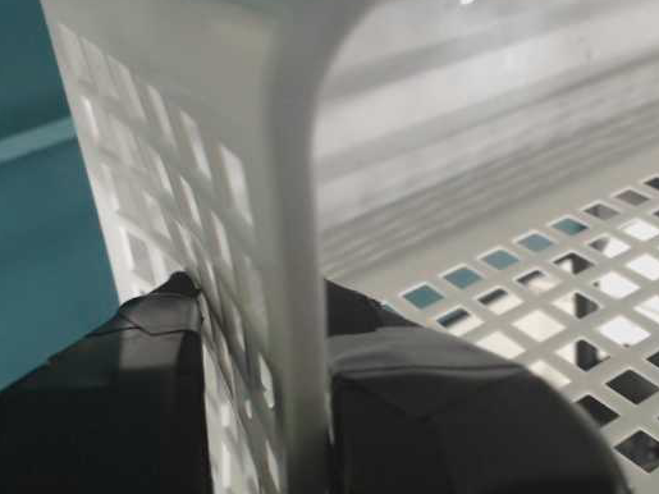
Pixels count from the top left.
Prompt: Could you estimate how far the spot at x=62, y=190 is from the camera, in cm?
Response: 48.9 centimeters.

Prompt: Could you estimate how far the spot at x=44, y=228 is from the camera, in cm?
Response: 48.8 centimeters.

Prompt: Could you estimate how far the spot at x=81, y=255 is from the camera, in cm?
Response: 51.0 centimeters.

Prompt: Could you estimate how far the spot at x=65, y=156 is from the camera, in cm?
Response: 48.4 centimeters.

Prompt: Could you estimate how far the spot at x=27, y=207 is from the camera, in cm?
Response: 47.8 centimeters.

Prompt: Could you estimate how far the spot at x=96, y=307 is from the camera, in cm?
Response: 52.7 centimeters.

